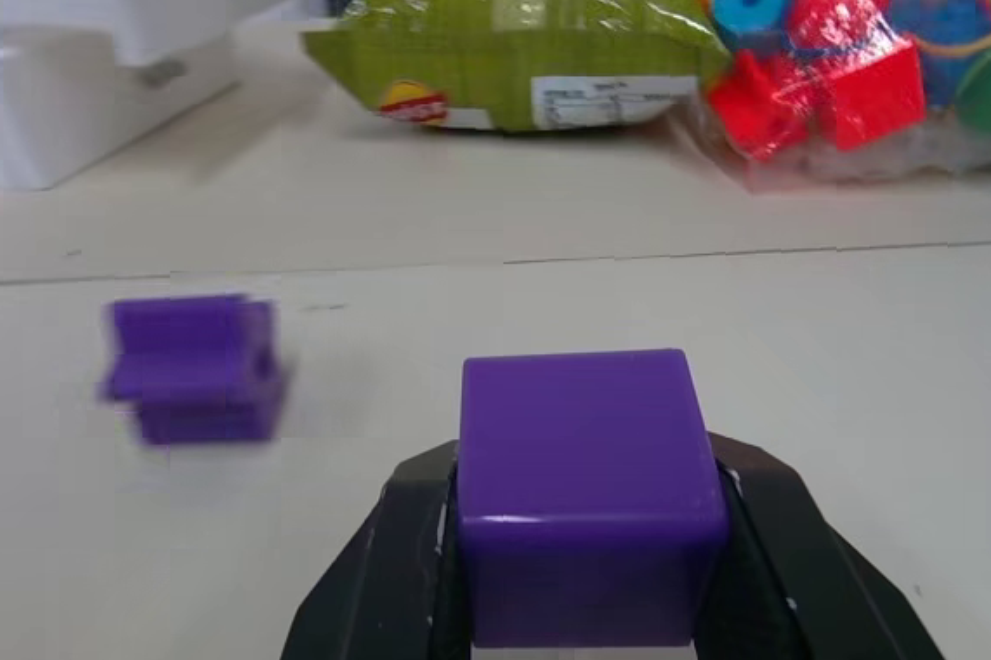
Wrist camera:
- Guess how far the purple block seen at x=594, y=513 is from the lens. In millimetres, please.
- 71 mm
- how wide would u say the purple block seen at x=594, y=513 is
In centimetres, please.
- 2.8 cm
